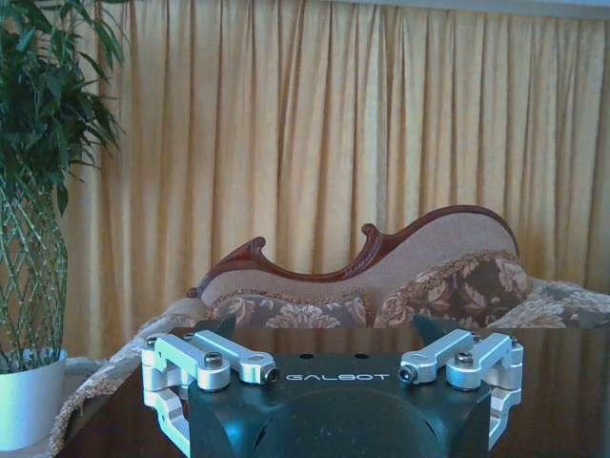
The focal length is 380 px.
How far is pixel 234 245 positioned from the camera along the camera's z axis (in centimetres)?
238.5

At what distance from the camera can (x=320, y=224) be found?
2.430 metres

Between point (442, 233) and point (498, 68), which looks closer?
point (442, 233)

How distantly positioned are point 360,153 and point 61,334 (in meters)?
1.912

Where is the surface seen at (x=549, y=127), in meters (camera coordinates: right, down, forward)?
(1.638, -0.718, 2.516)

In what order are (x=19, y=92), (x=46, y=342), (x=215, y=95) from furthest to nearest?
(x=215, y=95) → (x=46, y=342) → (x=19, y=92)

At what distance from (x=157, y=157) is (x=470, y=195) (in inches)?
80.26

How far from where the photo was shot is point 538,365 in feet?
1.829

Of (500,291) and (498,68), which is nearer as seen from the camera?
(500,291)

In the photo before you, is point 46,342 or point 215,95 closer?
point 46,342

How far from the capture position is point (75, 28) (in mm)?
2129

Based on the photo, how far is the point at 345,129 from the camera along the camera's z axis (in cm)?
239.1

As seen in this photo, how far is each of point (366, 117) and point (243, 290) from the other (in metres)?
1.394

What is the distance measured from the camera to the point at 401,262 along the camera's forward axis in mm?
1881

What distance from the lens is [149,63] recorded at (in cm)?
226.3

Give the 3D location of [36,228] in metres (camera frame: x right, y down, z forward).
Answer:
(-1.174, -0.023, 1.620)

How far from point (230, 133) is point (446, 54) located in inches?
59.36

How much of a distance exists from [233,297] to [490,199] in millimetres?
1857

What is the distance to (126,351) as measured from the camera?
1.117 m

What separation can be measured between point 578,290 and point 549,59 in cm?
177.4

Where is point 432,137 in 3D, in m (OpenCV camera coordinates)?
(0.831, -0.635, 2.482)

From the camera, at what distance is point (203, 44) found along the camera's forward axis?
2290 millimetres

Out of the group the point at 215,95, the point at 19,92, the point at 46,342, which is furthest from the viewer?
the point at 215,95
